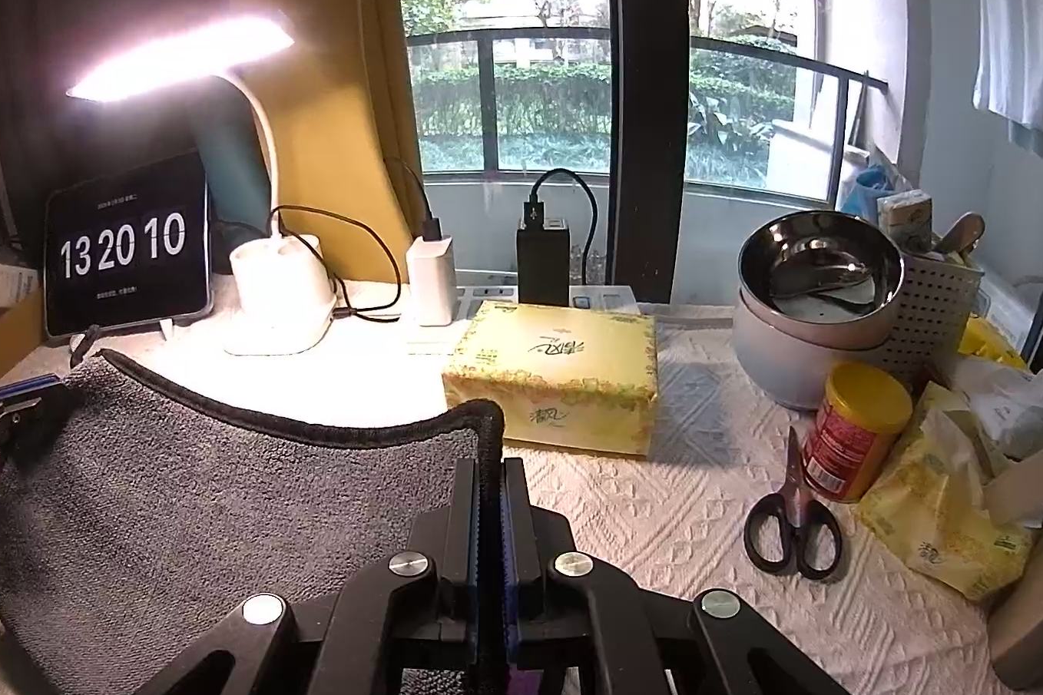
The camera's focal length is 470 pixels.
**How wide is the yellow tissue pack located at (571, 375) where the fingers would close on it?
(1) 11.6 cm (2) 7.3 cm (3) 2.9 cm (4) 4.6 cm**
(1) 11.6 cm

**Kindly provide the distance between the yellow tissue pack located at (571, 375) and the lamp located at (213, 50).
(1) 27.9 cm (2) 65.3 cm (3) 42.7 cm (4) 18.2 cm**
(1) 27.9 cm

